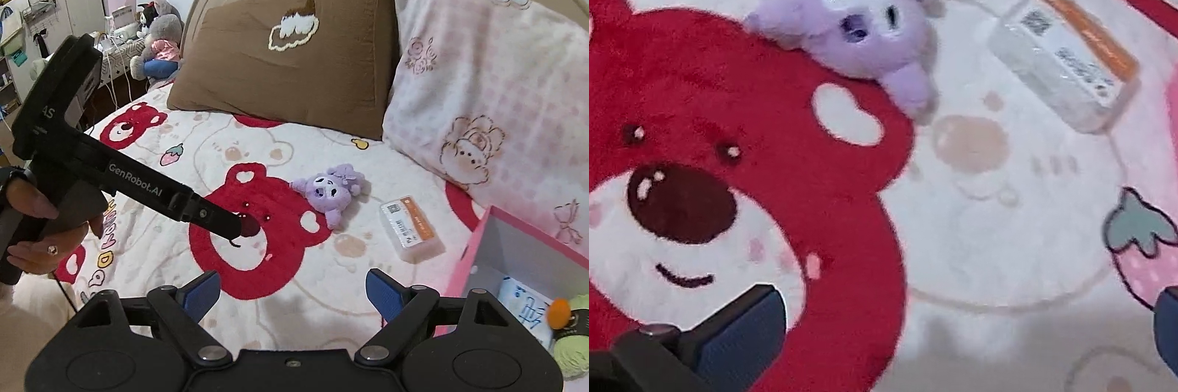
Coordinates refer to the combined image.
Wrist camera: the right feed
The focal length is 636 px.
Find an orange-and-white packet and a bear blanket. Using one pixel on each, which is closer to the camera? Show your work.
Orange-and-white packet: at (1066, 55), depth ~ 38.0 cm
Bear blanket: at (686, 165), depth ~ 28.6 cm
Comparison: 28.6 < 38.0
Closer: bear blanket
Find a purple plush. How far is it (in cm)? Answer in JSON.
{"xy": [864, 16], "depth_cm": 32.9}
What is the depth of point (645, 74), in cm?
29.7
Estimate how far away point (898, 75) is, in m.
0.341
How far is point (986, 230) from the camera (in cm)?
34.7
